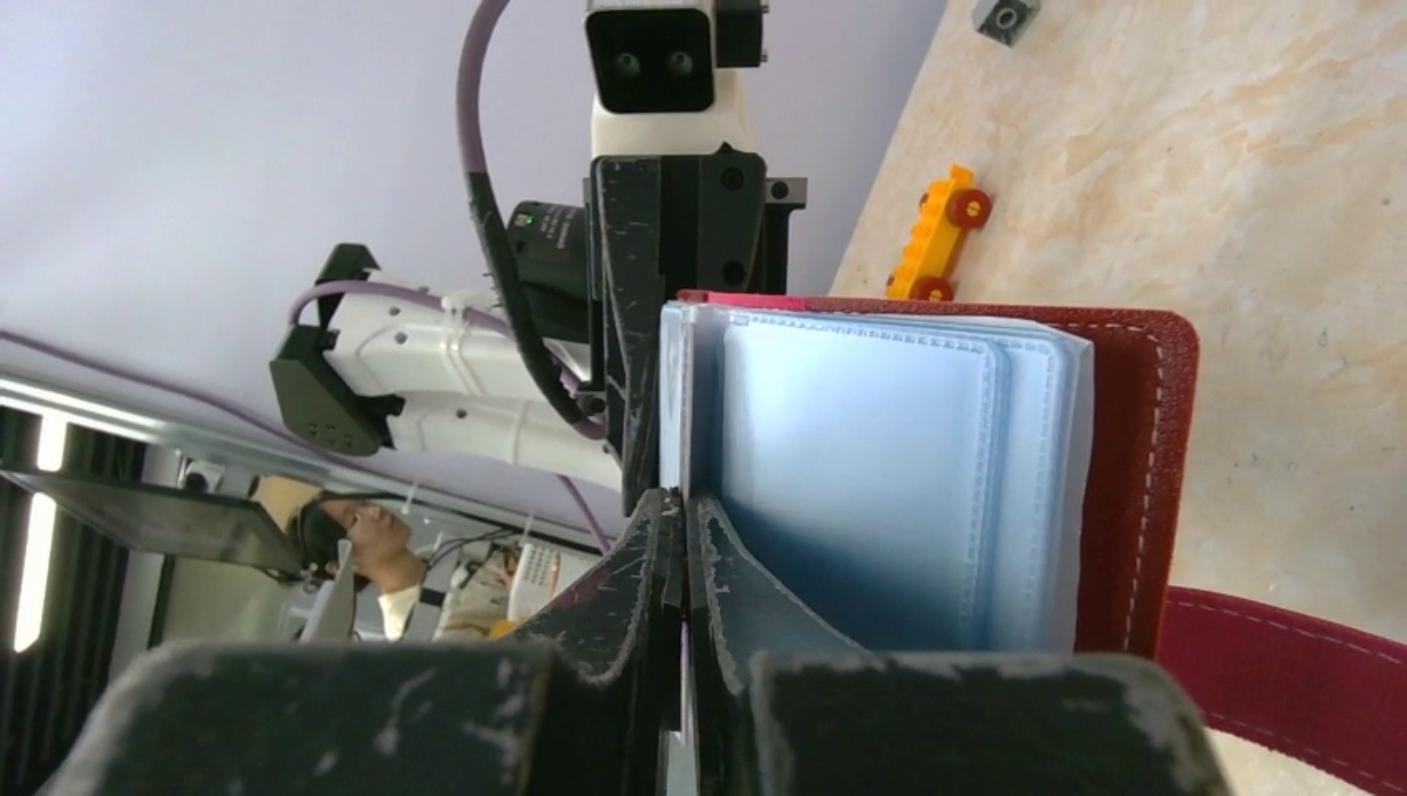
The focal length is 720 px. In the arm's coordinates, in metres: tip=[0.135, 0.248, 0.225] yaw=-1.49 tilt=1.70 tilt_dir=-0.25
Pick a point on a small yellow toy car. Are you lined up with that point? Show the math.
Small yellow toy car: pixel (954, 206)
Going straight down, the gripper lands: right of the picture
Offset right in the picture ≈ 0.036 m, ignoring height (the point only appears left of the landing spot because of the viewpoint)
Offset up in the picture ≈ 0.375 m
Picture right, in the arm's axes = (cos(yaw), sin(yaw)) = (cos(-1.49), sin(-1.49)) = (0.081, -0.997)
Picture up, in the arm's axes = (-sin(yaw), cos(yaw)) = (0.997, 0.081)
Move = offset right × picture right + offset up × picture up = 0.036 × (0.081, -0.997) + 0.375 × (0.997, 0.081) = (0.377, -0.006) m
Goal = tip + move = (0.135, 0.248) + (0.377, -0.006) = (0.512, 0.242) m
Length of the move = √(0.377² + (-0.006)²) = 0.377 m
Lined up (within 0.02 m)? 0.377 ≥ 0.02, so no
